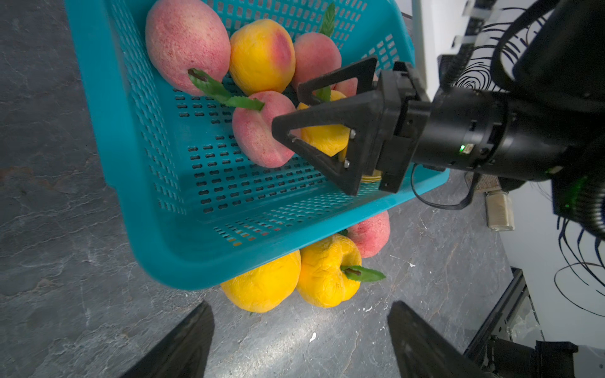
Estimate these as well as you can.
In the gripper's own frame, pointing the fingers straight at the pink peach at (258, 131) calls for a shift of 4 centimetres to the left and 5 centimetres up.
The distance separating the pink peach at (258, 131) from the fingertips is 15 centimetres.
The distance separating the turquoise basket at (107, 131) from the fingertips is 13 centimetres.
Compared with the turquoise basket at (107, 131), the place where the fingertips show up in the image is lower.
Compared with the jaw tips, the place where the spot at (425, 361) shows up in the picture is lower.
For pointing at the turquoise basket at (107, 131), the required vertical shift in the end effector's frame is up.
